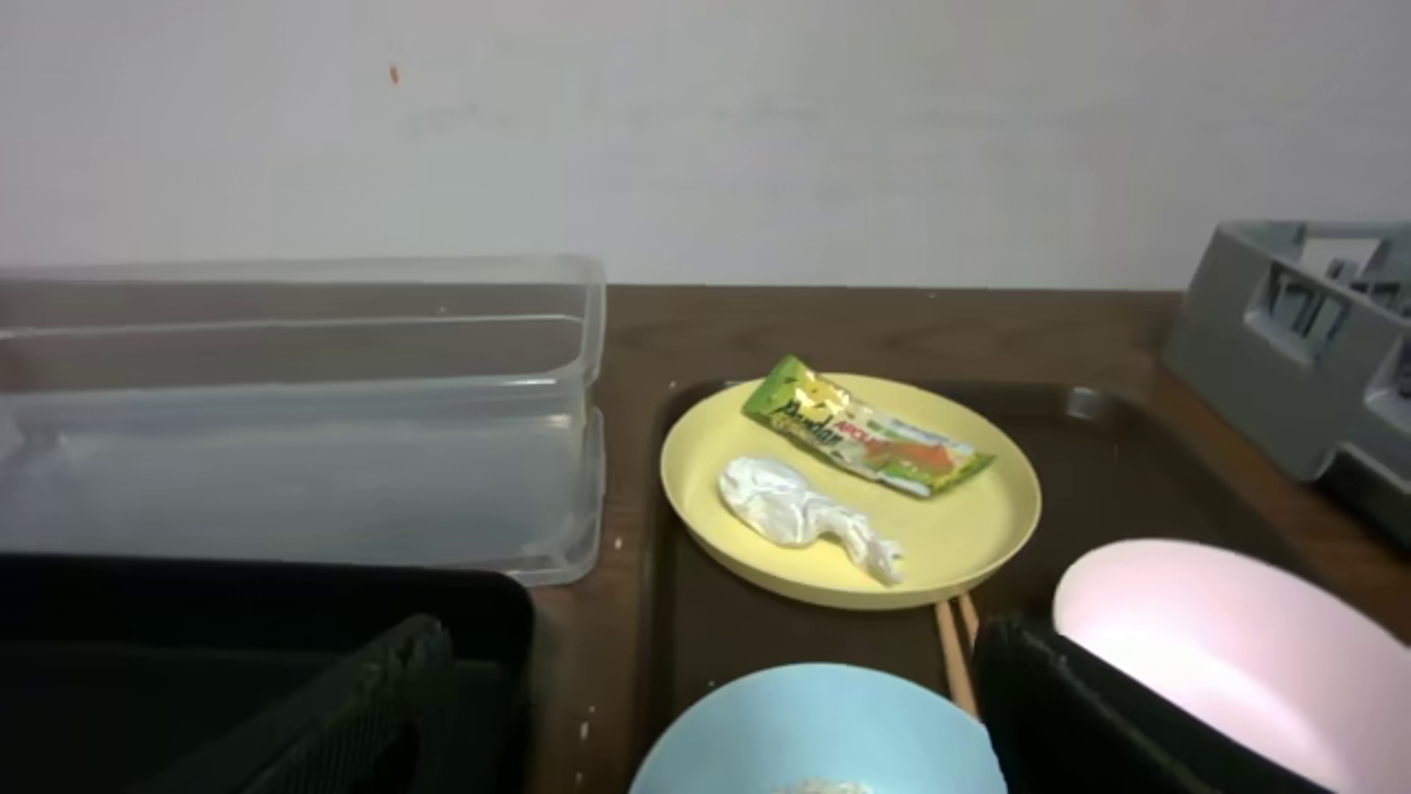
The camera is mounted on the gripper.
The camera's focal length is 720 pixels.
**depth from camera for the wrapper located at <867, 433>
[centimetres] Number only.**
40.2

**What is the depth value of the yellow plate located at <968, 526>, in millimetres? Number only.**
351

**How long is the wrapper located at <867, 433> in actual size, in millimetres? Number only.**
123

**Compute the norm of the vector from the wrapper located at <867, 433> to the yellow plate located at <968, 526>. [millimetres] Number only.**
77

